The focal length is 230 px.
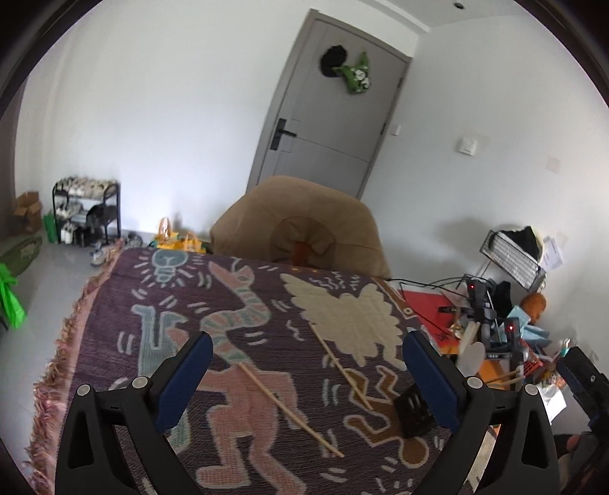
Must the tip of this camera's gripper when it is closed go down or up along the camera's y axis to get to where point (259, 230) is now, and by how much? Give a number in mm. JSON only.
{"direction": "up", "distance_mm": 141}

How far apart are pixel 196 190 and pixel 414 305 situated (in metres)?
1.546

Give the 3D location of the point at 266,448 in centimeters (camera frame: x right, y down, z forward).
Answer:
(-4.5, 20.9, 20.5)

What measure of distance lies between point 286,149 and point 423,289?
128.5cm

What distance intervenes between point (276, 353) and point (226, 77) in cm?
161.1

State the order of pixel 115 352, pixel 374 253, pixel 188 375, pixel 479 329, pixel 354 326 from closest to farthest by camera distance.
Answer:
pixel 188 375 → pixel 115 352 → pixel 354 326 → pixel 479 329 → pixel 374 253

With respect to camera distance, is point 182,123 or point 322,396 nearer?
point 322,396

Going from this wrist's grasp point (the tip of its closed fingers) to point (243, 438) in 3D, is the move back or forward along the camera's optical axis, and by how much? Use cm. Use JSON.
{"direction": "forward", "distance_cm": 7.6}

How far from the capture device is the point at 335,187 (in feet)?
5.698

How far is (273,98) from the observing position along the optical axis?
125.0 cm

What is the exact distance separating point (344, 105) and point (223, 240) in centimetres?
136.2

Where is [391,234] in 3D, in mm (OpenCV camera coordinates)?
(533, -191, 1404)

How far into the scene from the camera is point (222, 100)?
1.177 meters

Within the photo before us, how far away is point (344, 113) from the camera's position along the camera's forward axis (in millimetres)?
1405

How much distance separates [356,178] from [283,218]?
1.233 m

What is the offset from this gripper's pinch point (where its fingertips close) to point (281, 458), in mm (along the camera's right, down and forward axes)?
(-28, 184, 68)

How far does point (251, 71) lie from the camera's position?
43.38 inches

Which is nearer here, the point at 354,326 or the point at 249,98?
the point at 354,326

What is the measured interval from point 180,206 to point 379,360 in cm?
166.6

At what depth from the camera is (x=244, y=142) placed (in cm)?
139.1

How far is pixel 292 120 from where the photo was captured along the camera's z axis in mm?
1368

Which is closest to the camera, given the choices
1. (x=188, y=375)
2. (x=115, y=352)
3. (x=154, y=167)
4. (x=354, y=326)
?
(x=188, y=375)

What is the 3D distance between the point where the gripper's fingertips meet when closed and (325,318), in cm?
31.8

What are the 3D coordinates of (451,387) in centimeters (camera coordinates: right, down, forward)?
(5.3, 4.5, 6.5)

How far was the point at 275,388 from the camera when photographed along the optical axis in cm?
28.1

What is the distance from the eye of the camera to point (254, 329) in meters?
0.362

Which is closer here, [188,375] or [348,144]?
[188,375]
